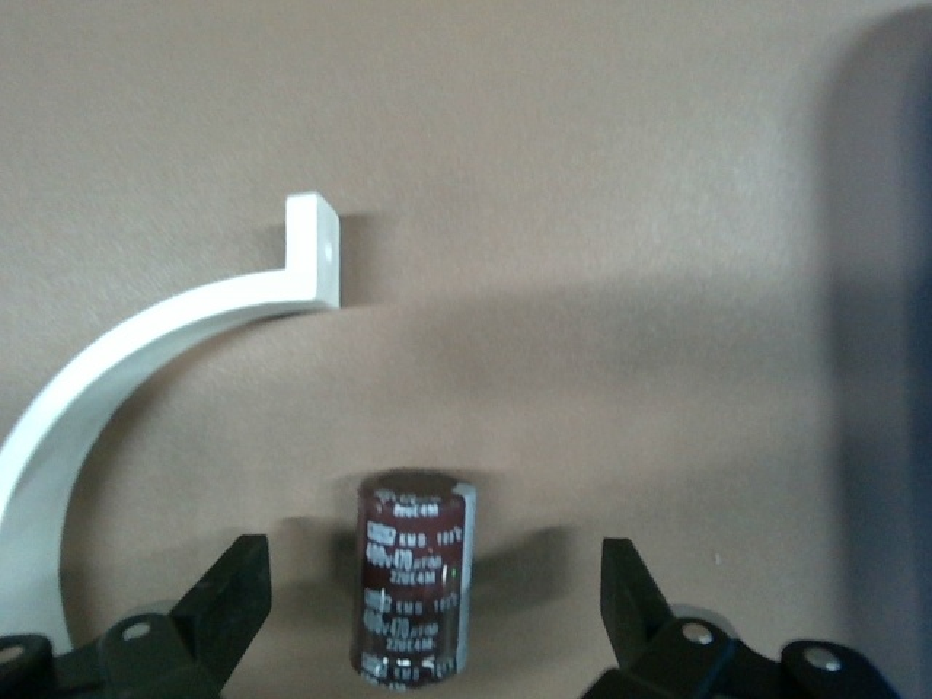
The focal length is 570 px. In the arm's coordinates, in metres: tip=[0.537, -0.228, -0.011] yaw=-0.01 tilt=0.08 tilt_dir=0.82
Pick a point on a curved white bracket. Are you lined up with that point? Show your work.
Curved white bracket: pixel (102, 379)
Spot straight below the gripper: (435, 569)
Gap right in the picture: about -0.077 m
Gap up in the picture: about 0.060 m
Picture right, in the arm's axes = (cos(yaw), sin(yaw)) = (cos(-0.01), sin(-0.01)) = (1.000, -0.010)
Picture up, in the arm's axes = (-sin(yaw), cos(yaw)) = (0.010, 1.000)
Move = gap right * picture right + gap up * picture up = -0.077 * (1.000, -0.010) + 0.060 * (0.010, 1.000) = (-0.076, 0.061) m
Target = tip + move = (0.537, -0.228) + (-0.076, 0.061) = (0.461, -0.167) m
Length of the move = sqrt((-0.076)^2 + 0.061^2) = 0.097 m
Lined up (within 0.02 m)? 0.097 >= 0.02, so no
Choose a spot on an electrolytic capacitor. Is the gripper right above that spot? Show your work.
Electrolytic capacitor: pixel (414, 571)
Spot straight below the gripper: (435, 569)
Gap right in the picture: about -0.004 m
Gap up in the picture: about 0.013 m
Picture right, in the arm's axes = (cos(yaw), sin(yaw)) = (cos(-0.01), sin(-0.01)) = (1.000, -0.010)
Picture up, in the arm's axes = (-sin(yaw), cos(yaw)) = (0.010, 1.000)
Move = gap right * picture right + gap up * picture up = -0.004 * (1.000, -0.010) + 0.013 * (0.010, 1.000) = (-0.004, 0.013) m
Target = tip + move = (0.537, -0.228) + (-0.004, 0.013) = (0.533, -0.215) m
Length of the move = sqrt((-0.004)^2 + 0.013^2) = 0.014 m
Lined up (within 0.02 m)? 0.014 < 0.02, so yes
